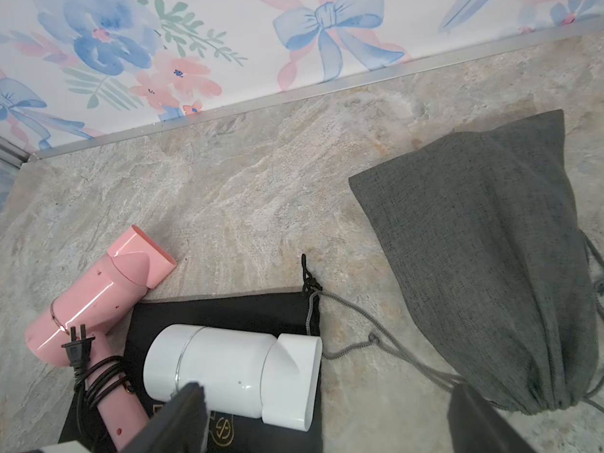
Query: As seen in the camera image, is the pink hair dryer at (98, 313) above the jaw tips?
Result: Yes.
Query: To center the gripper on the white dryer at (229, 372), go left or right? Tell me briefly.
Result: The answer is left.
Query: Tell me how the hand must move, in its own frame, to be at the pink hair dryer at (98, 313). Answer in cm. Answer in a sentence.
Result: It's 26 cm to the left, 17 cm down and 22 cm forward.
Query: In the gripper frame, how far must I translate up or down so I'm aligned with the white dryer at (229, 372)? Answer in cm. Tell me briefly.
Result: Shift 17 cm down.
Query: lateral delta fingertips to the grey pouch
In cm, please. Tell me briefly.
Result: That's 13 cm to the right.
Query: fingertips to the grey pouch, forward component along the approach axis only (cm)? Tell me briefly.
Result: 16 cm from the fingertips.
